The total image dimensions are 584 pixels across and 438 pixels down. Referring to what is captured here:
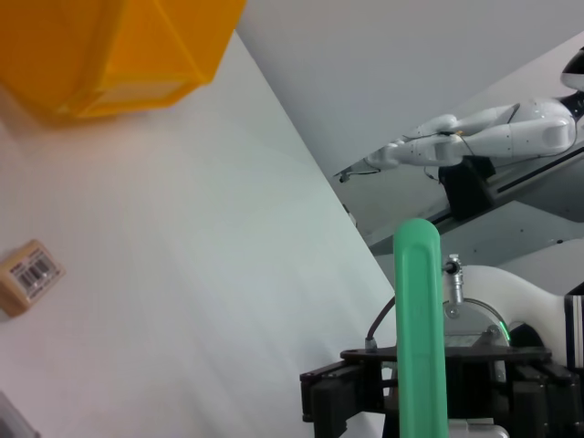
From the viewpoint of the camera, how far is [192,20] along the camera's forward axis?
0.395 m

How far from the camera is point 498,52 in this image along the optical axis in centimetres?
70.5

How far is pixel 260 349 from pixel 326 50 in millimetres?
473

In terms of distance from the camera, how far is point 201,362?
1.147 ft

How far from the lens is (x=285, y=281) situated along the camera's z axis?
1.650ft

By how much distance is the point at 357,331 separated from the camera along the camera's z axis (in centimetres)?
59.1

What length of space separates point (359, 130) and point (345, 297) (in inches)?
10.77

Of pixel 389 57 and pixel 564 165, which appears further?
pixel 564 165

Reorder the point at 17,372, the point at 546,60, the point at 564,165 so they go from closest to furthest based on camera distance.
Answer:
the point at 17,372 → the point at 564,165 → the point at 546,60

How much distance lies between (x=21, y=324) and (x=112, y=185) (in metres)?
0.126

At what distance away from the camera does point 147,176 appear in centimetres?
39.7

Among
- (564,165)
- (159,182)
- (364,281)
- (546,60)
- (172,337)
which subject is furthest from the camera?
(546,60)

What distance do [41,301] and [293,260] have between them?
0.297 metres

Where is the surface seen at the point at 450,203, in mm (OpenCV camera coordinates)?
(594, -67, 2016)

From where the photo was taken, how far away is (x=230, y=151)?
53.7 centimetres

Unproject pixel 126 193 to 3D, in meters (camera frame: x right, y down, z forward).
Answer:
(-0.105, -0.018, 0.367)

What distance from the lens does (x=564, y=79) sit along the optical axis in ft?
6.186

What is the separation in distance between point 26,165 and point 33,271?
7.5 centimetres

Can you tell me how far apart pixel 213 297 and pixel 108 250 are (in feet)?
0.306

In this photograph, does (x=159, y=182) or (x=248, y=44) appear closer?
(x=159, y=182)

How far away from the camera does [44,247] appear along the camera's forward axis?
0.270 metres

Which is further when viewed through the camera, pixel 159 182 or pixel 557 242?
pixel 557 242

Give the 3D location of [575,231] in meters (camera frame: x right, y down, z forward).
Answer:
(0.966, 0.033, 1.875)
